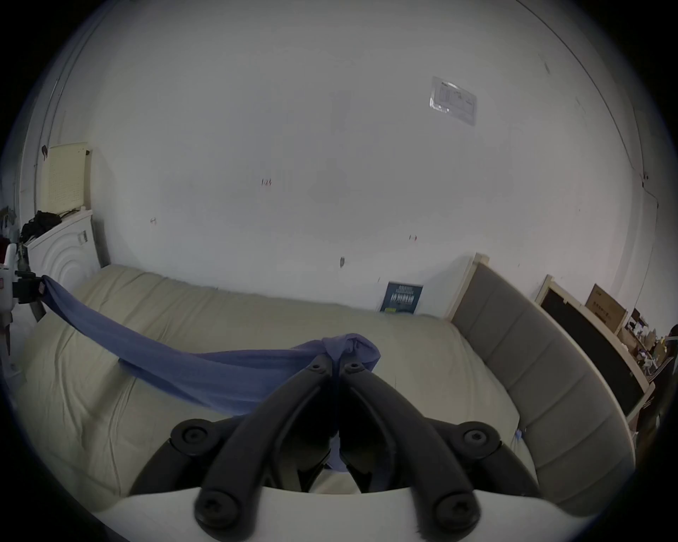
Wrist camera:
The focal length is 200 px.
Input: From the camera, how far is pixel (245, 113)? In centimetres, please. Number only.
Output: 55.2
Input: From the camera, how far is pixel (386, 207)? In centimetres, please. Number only.
Output: 72.4
Input: From the camera, how far is pixel (315, 192)? In centimetres, please. Number only.
Output: 69.7
Input: From the camera, how far is pixel (470, 216)? In centimetres, please. Number only.
Output: 72.4
Input: From the camera, how far is pixel (507, 283)? In centimetres, please. Number only.
Output: 55.2
